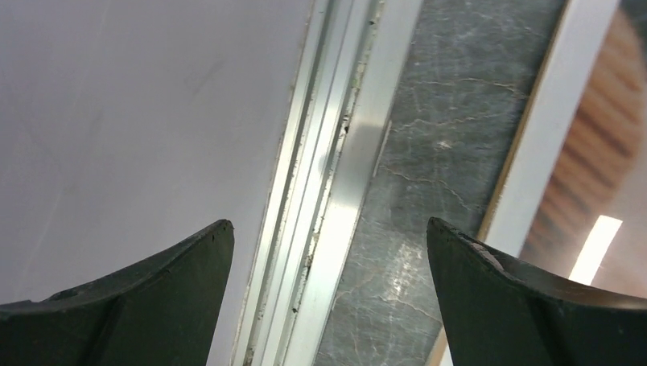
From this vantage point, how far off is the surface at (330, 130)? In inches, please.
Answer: Estimated at 8.6 in.
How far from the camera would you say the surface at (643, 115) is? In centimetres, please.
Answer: Somewhere near 13.7 cm.
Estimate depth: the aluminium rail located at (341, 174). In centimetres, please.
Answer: I'd say 21.1 cm.
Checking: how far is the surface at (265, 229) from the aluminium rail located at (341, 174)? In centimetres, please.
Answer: Roughly 9.8 cm.
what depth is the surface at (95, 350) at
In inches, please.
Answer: 2.5 in from the camera.
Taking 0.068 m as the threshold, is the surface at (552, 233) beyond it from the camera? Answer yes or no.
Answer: Yes
